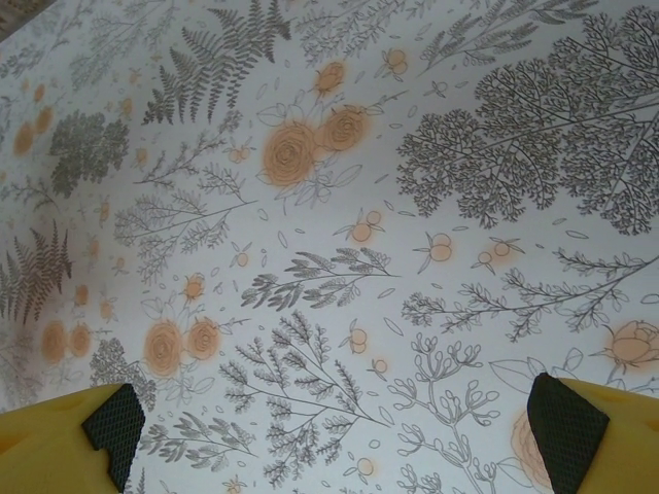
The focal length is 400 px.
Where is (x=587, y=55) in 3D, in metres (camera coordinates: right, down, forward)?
(0.124, -0.093, 0.193)

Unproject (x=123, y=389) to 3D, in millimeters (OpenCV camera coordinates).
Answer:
(-45, 31, 86)

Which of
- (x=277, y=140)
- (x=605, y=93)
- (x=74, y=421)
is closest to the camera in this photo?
(x=74, y=421)

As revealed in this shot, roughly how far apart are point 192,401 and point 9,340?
262 mm

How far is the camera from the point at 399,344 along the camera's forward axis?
218mm

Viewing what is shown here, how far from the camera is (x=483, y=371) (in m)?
0.20

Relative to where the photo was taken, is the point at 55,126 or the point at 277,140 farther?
the point at 55,126

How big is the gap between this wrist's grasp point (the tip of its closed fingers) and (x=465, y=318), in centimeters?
12.9

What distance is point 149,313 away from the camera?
12.31 inches

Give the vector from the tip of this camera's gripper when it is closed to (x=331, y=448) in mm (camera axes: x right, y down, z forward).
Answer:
(-2, 80, 135)

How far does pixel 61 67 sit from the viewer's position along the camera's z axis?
42.9 centimetres

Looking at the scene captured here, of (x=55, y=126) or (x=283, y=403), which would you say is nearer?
(x=283, y=403)

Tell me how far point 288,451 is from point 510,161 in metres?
0.21

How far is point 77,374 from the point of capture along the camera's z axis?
346 millimetres

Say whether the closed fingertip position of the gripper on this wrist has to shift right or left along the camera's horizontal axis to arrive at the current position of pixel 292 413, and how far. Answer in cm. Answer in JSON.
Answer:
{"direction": "left", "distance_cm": 2.5}

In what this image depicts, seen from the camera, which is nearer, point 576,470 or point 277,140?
point 576,470

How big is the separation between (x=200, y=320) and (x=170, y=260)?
0.06 meters

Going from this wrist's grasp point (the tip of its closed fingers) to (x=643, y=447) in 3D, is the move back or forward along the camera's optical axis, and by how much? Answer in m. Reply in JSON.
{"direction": "back", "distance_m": 0.031}

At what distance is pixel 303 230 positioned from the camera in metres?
0.26

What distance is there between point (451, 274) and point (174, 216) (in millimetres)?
216

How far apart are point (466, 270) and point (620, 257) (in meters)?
0.07

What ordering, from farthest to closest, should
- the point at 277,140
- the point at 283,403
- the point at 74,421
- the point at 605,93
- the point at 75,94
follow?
the point at 75,94, the point at 277,140, the point at 283,403, the point at 605,93, the point at 74,421

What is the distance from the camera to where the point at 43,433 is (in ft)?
0.22

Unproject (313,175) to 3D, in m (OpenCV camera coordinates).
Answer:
(-0.012, -0.046, 0.258)

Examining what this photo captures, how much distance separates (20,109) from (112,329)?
1.043 feet

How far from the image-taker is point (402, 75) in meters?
0.24

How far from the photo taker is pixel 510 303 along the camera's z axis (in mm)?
195
